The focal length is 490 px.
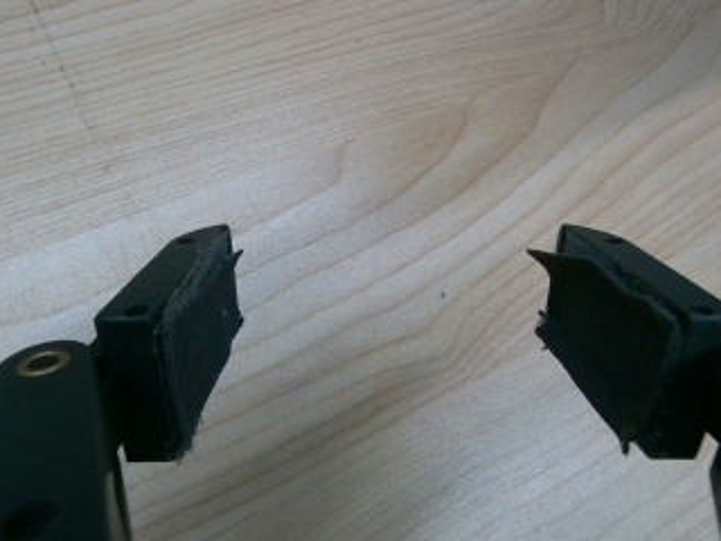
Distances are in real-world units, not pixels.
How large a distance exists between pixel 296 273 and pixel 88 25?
0.372ft

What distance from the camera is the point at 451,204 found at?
0.160 m

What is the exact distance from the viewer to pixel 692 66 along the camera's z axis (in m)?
0.214

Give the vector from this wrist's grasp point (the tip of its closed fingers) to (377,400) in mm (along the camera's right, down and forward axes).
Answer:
(0, 39, 22)

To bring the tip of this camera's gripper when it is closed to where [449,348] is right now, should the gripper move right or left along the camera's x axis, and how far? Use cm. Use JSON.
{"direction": "right", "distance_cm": 2.1}

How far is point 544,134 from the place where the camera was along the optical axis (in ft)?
0.593

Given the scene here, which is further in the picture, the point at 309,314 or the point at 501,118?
the point at 501,118

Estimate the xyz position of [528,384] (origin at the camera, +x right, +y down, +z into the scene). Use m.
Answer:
(0.048, 0.032, 0.139)

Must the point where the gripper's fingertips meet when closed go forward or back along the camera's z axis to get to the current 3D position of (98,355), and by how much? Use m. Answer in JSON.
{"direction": "back", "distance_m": 0.035}

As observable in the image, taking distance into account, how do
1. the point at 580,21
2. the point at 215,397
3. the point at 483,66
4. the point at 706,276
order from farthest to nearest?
the point at 580,21
the point at 483,66
the point at 706,276
the point at 215,397

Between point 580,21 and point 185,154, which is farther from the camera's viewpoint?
point 580,21

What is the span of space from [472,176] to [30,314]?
0.446 ft

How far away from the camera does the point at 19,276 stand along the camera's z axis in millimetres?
126

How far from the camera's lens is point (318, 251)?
145 millimetres

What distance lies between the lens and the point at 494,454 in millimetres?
130

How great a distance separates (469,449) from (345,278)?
5.8 centimetres

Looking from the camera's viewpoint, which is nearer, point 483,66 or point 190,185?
point 190,185

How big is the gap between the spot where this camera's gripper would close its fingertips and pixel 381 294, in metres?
0.037

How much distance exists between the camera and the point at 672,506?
0.133 meters

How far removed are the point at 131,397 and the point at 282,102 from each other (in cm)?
12.0

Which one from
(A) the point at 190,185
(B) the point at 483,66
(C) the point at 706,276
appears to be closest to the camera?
(A) the point at 190,185

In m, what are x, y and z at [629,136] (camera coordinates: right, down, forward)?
(0.104, -0.052, 0.188)

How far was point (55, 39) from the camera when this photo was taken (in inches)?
6.26

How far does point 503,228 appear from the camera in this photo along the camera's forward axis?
0.160 metres

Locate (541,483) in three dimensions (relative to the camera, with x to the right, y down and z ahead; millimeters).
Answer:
(48, 56, 129)

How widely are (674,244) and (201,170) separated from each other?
0.162 m
